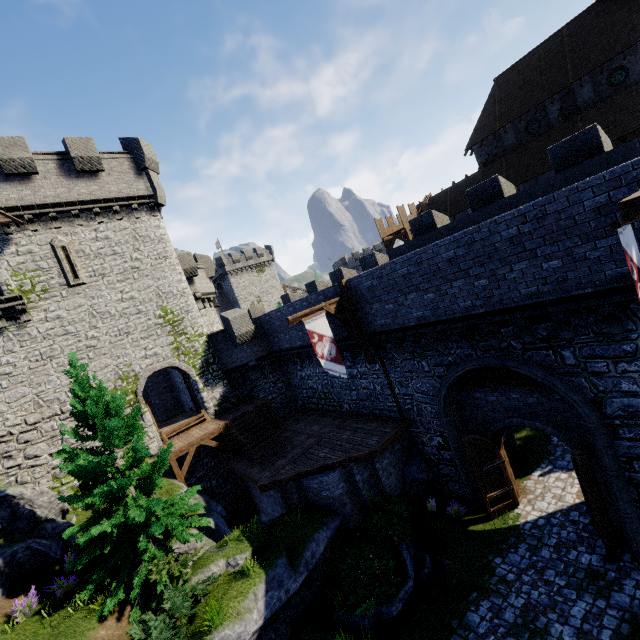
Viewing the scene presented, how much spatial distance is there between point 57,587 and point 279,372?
14.3 metres

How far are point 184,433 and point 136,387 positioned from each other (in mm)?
3756

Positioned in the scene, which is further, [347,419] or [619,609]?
[347,419]

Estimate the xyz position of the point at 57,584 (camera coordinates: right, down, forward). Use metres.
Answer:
(-8.16, 8.23, 9.95)

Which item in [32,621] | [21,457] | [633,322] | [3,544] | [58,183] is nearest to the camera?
[633,322]

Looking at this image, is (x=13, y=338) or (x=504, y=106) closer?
(x=13, y=338)

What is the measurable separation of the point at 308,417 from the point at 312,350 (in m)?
4.62

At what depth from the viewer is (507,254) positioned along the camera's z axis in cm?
901

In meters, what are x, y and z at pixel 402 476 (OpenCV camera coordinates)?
(3.73, 7.07, 14.46)

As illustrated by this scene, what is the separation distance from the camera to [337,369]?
12961 mm

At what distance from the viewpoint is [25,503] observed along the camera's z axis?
1186cm

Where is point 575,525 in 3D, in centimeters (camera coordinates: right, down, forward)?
(899, 723, 1126)

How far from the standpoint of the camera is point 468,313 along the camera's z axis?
10367 millimetres

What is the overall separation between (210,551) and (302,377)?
1097 centimetres

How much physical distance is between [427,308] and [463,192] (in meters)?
28.4

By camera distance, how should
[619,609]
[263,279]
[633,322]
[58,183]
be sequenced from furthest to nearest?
[263,279] > [58,183] > [619,609] > [633,322]

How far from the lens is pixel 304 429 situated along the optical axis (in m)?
18.1

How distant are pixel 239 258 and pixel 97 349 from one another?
137ft

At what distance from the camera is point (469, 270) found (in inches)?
392

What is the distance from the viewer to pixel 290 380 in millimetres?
22281

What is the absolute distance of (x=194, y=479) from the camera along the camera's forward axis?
18109mm

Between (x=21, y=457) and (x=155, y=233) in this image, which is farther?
(x=155, y=233)

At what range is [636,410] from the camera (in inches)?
330
